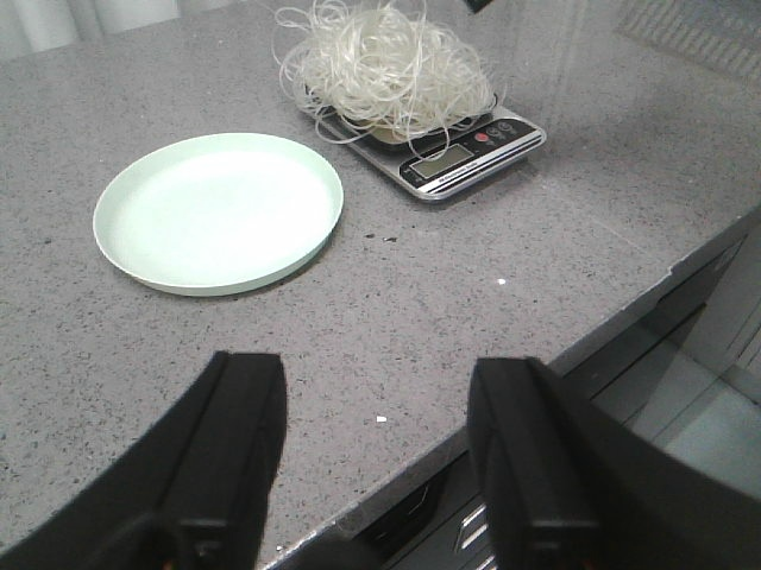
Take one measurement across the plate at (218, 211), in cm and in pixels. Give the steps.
Physical span ~ 17.8 cm
Opposite edges: (93, 233), (342, 198)
Span in pixels = sqrt((342 - 93)**2 + (233 - 198)**2) = 251 px
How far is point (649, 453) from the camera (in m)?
0.078
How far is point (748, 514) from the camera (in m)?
0.066
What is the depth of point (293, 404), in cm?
33.9
